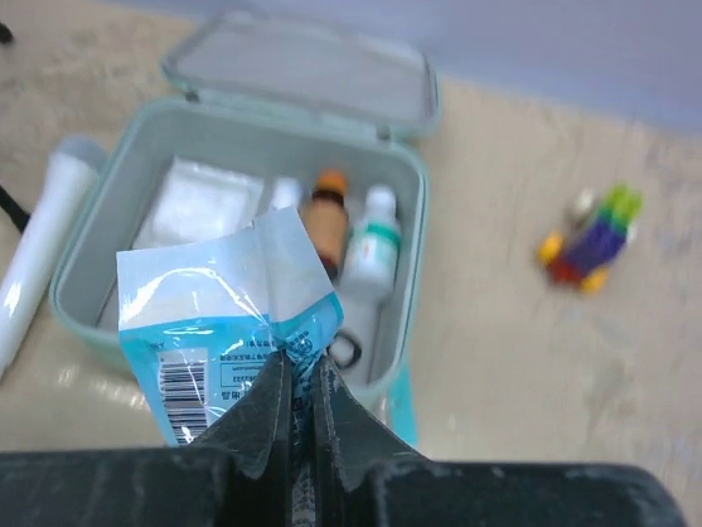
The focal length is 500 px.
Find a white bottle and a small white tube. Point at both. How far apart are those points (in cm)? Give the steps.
White bottle: at (369, 264), depth ≈ 40.4 cm
Small white tube: at (78, 159), depth ≈ 43.6 cm
Gap across the image ≈ 27.1 cm
Depth gap = 43.6 - 40.4 = 3.2 cm
Distance = sqrt(gap across the image^2 + depth gap^2) = sqrt(27.1^2 + 3.2^2) = 27.3 cm
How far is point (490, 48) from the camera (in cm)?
53.8
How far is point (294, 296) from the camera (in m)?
0.149
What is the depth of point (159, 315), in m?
0.156
